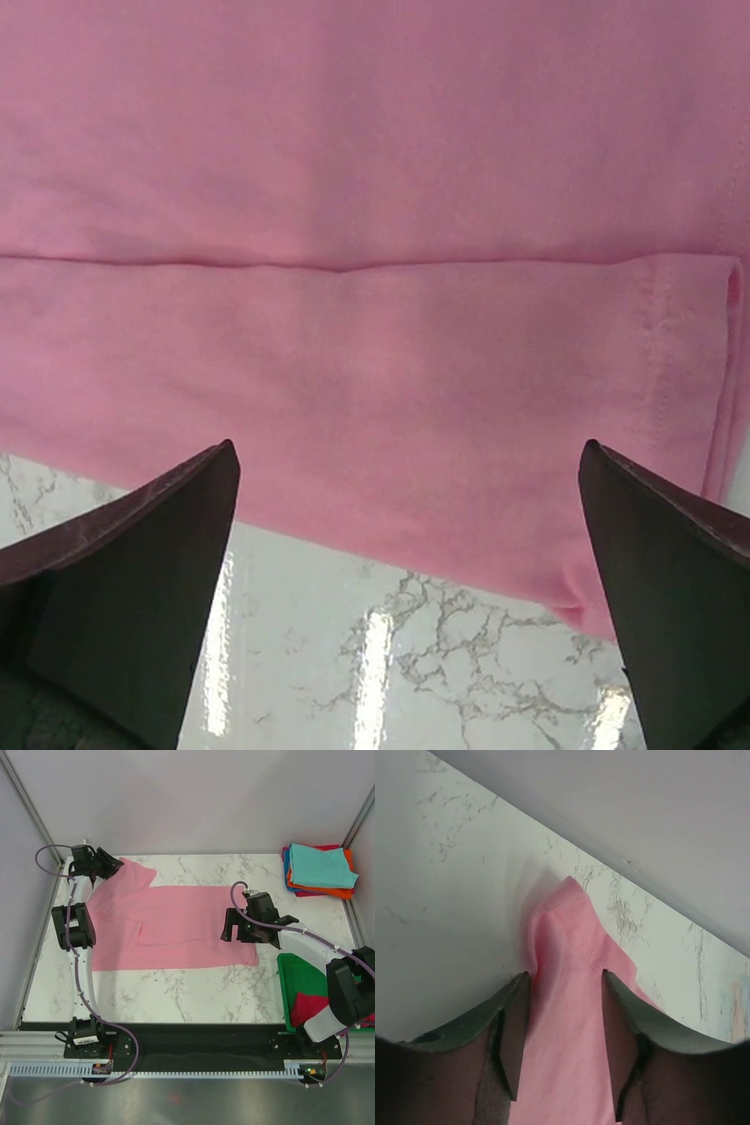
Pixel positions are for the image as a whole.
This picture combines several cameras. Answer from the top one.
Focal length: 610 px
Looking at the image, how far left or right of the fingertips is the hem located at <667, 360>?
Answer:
right 7.8 cm
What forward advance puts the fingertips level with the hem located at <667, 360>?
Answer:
~4.1 cm
